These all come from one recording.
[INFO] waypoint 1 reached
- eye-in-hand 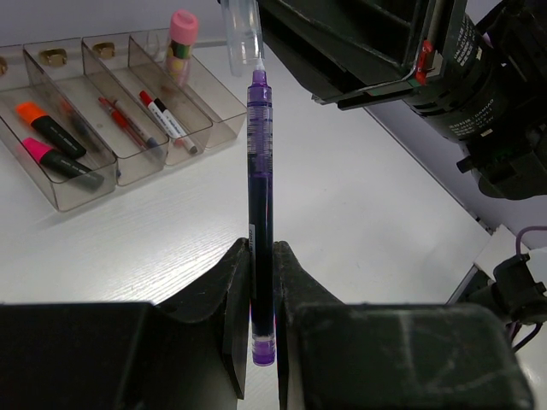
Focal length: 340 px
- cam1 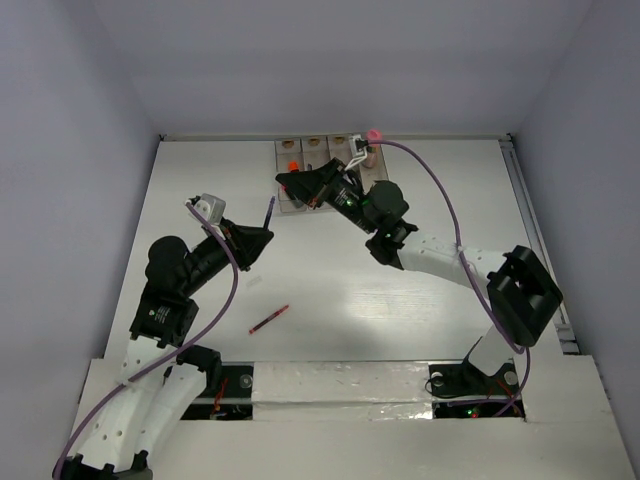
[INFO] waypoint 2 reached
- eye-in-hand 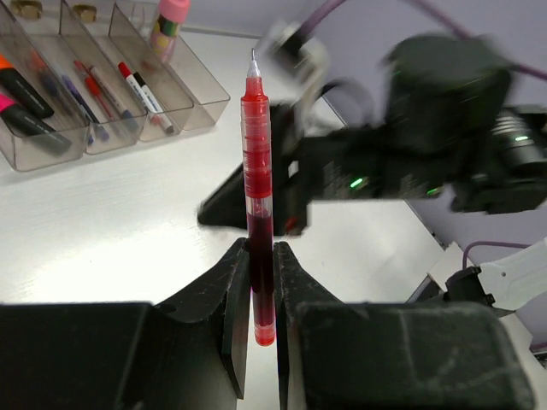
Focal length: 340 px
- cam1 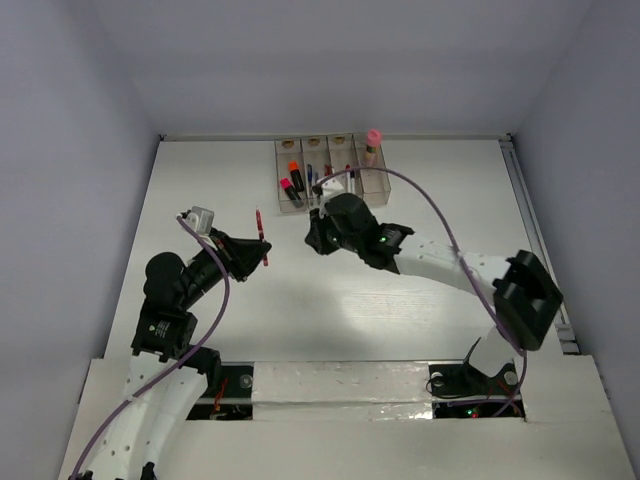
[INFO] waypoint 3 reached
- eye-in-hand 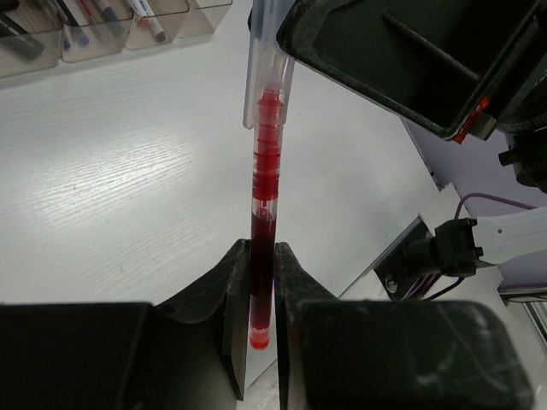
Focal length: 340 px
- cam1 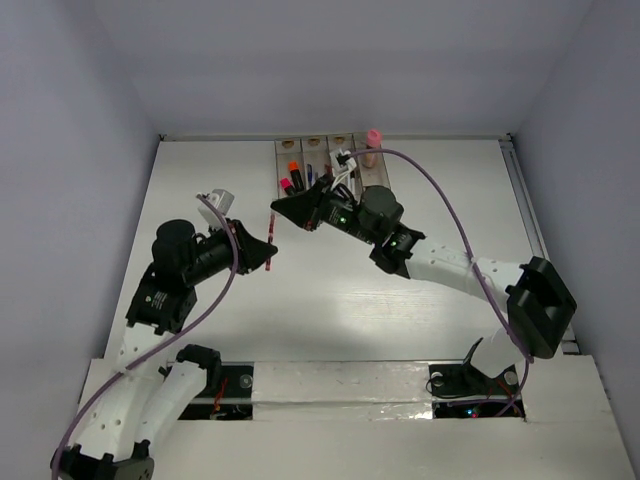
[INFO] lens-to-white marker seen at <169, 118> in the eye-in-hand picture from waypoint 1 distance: 54.5 centimeters.
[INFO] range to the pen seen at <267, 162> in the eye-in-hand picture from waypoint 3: 11.8 centimeters.
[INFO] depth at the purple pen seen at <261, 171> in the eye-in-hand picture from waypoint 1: 12.8 centimeters.
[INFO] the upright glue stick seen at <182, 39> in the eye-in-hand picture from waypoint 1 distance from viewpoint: 52.2 centimeters.
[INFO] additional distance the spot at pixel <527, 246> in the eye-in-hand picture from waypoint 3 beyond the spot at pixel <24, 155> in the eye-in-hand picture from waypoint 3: 11.7 centimeters.
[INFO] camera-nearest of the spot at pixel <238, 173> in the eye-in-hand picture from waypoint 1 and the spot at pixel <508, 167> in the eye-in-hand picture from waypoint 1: The spot at pixel <508, 167> in the eye-in-hand picture from waypoint 1.
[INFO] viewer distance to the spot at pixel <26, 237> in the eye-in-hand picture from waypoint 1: 37.6 centimeters.
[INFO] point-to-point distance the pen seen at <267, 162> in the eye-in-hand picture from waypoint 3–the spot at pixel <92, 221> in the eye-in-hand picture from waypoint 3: 29.0 centimeters.
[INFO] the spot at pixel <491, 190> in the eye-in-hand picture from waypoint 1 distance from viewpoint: 25.9 centimeters.
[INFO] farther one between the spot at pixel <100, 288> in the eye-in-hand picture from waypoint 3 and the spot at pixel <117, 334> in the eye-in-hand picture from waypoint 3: The spot at pixel <100, 288> in the eye-in-hand picture from waypoint 3.
